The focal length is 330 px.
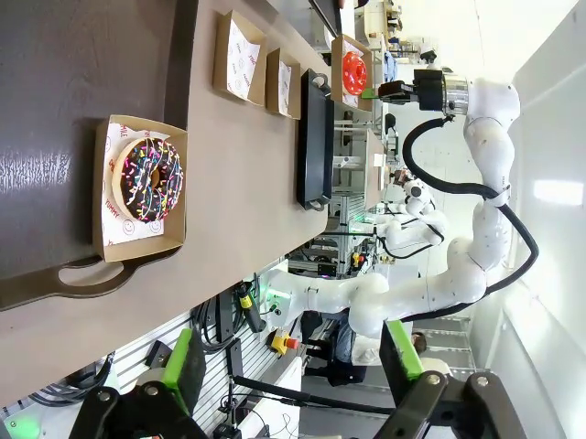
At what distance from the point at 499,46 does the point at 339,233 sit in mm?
3480

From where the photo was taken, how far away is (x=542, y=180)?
8.961ft

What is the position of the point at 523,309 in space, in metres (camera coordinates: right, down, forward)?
(2.574, 0.955, 2.982)

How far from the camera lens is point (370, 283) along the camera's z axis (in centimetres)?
99.0

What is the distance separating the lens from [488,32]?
3.435 m

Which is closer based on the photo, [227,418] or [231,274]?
[231,274]

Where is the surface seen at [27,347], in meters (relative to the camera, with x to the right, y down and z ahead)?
(-0.249, 0.115, 0.222)

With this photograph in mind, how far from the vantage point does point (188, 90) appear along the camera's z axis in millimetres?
385

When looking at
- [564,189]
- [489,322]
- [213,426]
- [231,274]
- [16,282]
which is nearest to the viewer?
[16,282]

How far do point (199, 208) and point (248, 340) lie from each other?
0.640 metres

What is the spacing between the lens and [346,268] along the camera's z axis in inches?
106.47

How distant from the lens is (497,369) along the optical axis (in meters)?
3.294

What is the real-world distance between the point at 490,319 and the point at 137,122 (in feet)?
16.196

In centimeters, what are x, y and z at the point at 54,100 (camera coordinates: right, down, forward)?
(-22.3, -11.6, 23.8)

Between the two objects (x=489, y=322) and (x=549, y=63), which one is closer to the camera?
(x=549, y=63)

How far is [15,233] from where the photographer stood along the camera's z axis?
216mm

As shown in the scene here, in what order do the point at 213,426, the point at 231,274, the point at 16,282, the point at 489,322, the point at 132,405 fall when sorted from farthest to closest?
the point at 489,322 → the point at 213,426 → the point at 231,274 → the point at 16,282 → the point at 132,405

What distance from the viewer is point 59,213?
262 millimetres

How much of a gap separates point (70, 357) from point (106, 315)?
67mm

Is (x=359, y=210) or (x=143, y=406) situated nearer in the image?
(x=143, y=406)

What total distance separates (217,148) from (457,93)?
1.568ft

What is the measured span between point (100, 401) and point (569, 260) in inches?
126.37

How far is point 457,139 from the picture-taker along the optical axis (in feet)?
14.099
